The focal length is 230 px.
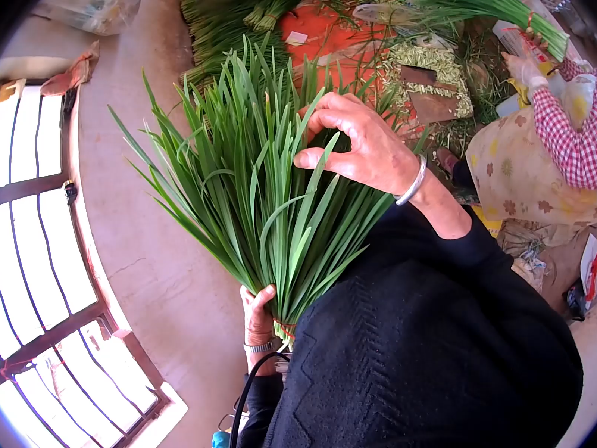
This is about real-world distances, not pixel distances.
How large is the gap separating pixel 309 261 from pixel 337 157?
17.1 centimetres

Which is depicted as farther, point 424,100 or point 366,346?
point 424,100

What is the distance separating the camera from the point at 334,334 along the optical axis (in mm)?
228

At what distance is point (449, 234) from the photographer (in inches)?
9.13

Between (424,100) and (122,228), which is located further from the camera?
(424,100)

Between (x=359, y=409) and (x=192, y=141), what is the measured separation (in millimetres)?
288

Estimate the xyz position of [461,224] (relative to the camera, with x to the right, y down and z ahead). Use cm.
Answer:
(18.3, 0.0, 21.1)

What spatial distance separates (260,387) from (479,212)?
1.030m

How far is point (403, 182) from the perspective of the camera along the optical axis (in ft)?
0.618

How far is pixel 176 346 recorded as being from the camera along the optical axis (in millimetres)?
699

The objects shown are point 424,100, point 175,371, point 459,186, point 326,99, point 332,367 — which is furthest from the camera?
point 459,186

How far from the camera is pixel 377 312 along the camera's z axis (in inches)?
8.53

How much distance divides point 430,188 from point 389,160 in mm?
50

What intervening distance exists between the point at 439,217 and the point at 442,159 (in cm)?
105.1

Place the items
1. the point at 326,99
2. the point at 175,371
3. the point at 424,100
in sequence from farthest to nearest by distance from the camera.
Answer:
the point at 424,100 > the point at 175,371 > the point at 326,99

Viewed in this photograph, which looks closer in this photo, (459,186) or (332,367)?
(332,367)

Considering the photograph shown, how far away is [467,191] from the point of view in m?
0.919

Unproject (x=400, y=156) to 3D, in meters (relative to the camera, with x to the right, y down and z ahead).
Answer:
(0.091, -0.061, 0.184)

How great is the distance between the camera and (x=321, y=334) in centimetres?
24.2

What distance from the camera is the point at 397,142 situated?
19.0 cm

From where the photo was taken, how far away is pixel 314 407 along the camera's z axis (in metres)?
0.149

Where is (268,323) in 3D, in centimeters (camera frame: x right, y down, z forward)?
(-5.8, 18.7, 39.9)

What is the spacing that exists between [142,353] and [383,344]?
77.3 centimetres
